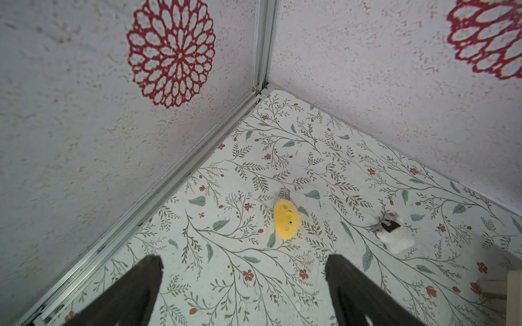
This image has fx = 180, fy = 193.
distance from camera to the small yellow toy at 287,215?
about 31.2 centimeters
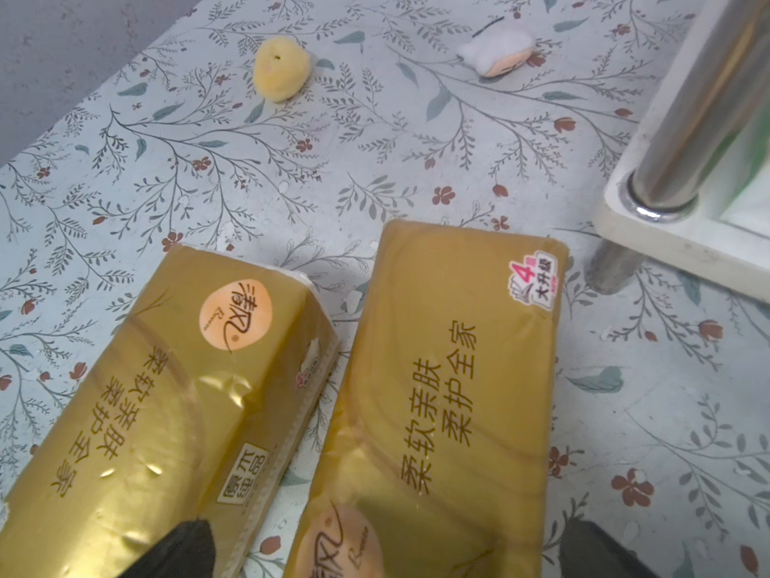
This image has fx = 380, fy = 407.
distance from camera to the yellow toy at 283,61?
about 32.4 centimeters
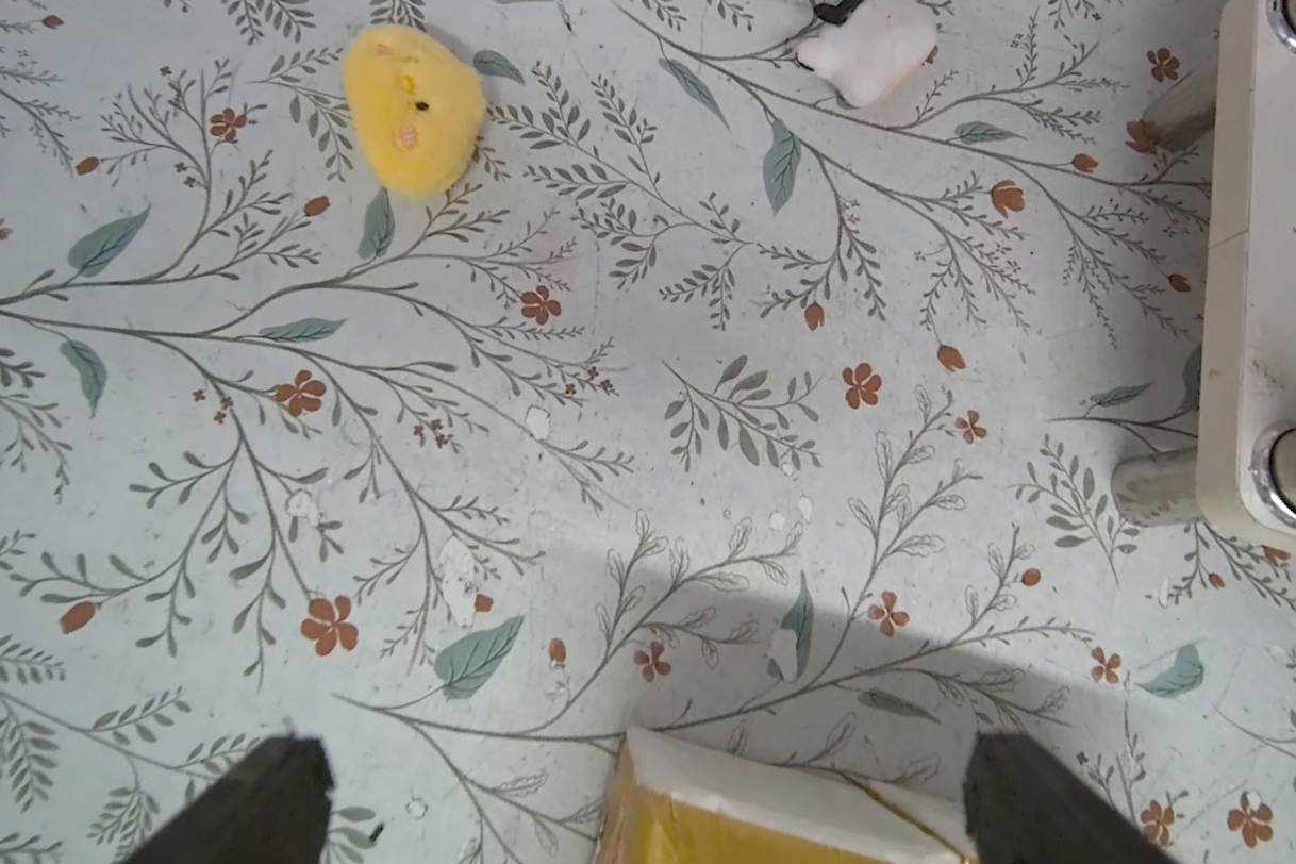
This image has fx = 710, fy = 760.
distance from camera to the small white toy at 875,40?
about 28.2 centimeters
